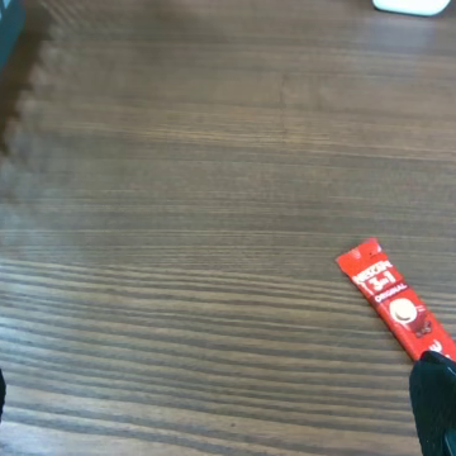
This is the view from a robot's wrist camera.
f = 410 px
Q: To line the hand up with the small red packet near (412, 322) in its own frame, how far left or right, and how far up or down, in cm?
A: Right by 13.2 cm / down by 9.8 cm
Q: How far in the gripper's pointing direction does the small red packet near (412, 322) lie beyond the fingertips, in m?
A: ~0.140 m
